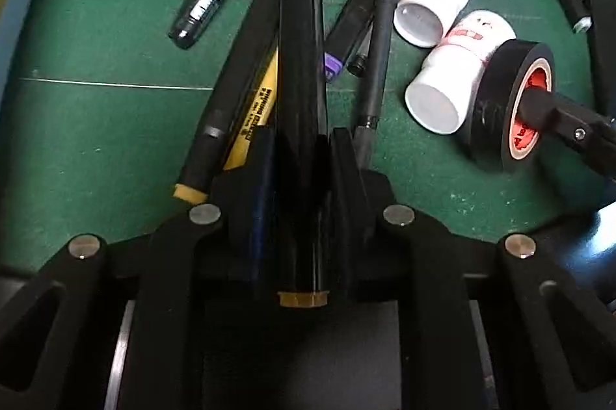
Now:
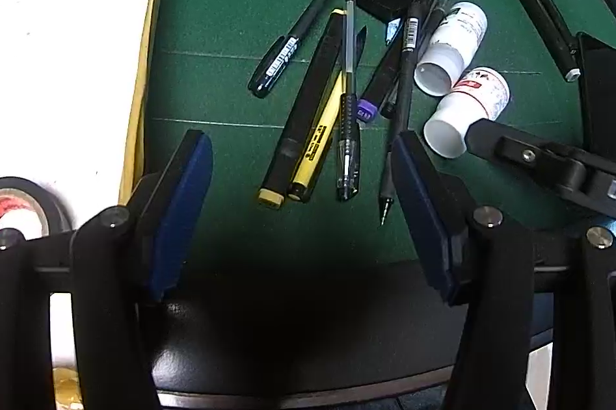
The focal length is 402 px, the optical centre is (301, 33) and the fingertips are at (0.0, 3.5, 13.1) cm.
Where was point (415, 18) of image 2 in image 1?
out of view
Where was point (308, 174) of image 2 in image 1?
[242, 160]
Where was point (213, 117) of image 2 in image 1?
[120, 76]
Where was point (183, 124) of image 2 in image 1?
[81, 87]
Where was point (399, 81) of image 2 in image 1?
[372, 26]
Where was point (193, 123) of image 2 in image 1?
[95, 85]
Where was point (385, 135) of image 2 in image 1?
[353, 101]
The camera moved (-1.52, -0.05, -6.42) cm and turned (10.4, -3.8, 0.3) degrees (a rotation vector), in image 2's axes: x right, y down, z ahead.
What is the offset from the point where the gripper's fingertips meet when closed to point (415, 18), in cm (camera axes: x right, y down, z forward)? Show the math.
Match in image 1: out of view, so can't triangulate
Depth by eye ≈ 26.4 cm
Right of the camera ≈ 7.7 cm
Down from the camera ≈ -1.0 cm
From the fingertips = (right, down, depth) − fingertips = (7.7, -1.0, 26.4) − (0.0, 3.5, 13.1) = (7.7, -4.5, 13.3) cm
Would the fingertips close on that exact spot? no
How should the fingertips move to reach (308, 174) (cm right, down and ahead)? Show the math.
Match in image 1: (242, 160)
Lens distortion: small
With the camera's turn undone = (242, 160) rotated by (-10.4, 3.8, -0.3) degrees = (266, 245)
Shift in y = 245 − 174 = 71 px
Pixels from centre = 245 − 33 = 212 px
Depth = (focal length × move down − pixels from centre × move ahead) ÷ shift = (402 × (-0.05) − 212 × (-6.42)) ÷ 71 = (-20.1 − (-1361.04)) ÷ 71 = 1340.94 ÷ 71 = 18.9 cm
Right of the camera ≈ 0.3 cm
Down from the camera ≈ 7.0 cm
From the fingertips = (right, down, depth) − fingertips = (0.3, 7.0, 18.9) − (0.0, 3.5, 13.1) = (0.3, 3.5, 5.8) cm
Would the fingertips close on that exact spot? no
